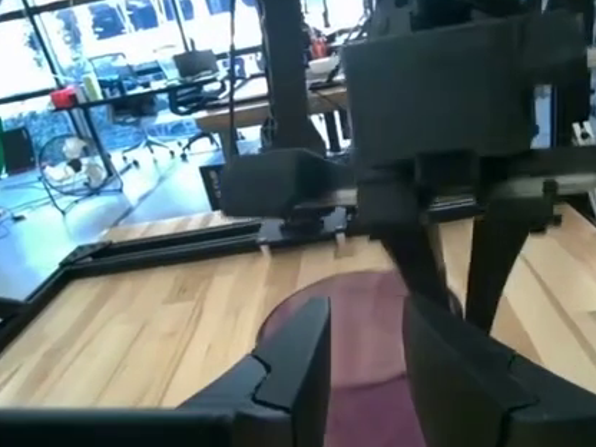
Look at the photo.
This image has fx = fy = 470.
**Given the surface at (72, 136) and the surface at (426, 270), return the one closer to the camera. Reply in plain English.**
Comparing the surface at (72, 136) and the surface at (426, 270), the smaller distance from the camera belongs to the surface at (426, 270).

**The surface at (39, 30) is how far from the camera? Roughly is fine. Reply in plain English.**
By my estimate, the surface at (39, 30) is 4.4 m from the camera.

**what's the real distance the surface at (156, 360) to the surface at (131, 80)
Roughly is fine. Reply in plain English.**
A straight line from the surface at (156, 360) to the surface at (131, 80) would be 4.6 m long.

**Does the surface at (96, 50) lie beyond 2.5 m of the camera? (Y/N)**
Y.

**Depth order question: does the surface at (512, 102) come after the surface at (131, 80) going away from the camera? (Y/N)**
N.

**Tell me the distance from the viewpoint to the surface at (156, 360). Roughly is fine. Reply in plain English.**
In camera coordinates, the surface at (156, 360) has a depth of 0.5 m.

